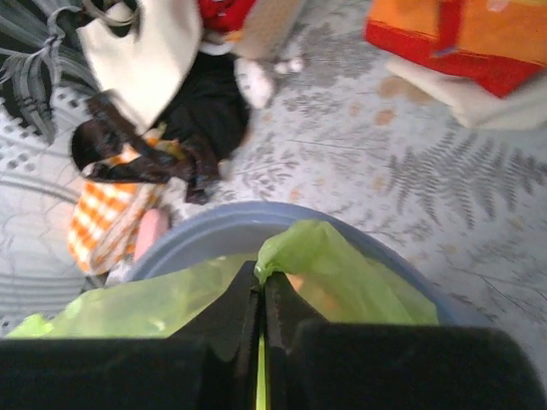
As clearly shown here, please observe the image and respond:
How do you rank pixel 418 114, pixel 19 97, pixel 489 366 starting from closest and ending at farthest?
pixel 489 366 < pixel 418 114 < pixel 19 97

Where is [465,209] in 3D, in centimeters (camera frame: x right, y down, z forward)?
(18.6, 0.5, 38.0)

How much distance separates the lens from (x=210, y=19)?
0.525m

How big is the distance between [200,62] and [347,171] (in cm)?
28.1

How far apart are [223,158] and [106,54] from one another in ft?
0.953

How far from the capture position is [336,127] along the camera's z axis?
0.506 metres

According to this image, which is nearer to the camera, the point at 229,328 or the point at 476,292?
the point at 229,328

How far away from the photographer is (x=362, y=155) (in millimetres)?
470

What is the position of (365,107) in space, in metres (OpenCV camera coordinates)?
(0.113, -0.120, 0.486)

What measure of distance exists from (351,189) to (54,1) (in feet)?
1.975

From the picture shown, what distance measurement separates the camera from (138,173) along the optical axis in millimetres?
660

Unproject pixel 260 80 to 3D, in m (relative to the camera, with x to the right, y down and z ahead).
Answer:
(-0.020, -0.182, 0.572)

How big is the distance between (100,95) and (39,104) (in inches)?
4.64

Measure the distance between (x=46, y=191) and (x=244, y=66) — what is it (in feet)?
1.495

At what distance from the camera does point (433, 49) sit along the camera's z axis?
38.9 cm

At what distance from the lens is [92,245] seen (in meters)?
0.659

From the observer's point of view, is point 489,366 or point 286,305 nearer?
point 489,366

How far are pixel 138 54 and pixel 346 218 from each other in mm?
442

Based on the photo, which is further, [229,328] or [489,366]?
[229,328]

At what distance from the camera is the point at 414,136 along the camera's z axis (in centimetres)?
43.3

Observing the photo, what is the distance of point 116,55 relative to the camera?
663mm

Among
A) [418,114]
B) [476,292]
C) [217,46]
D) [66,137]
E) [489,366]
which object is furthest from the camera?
[66,137]

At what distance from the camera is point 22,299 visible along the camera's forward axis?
74.5 cm
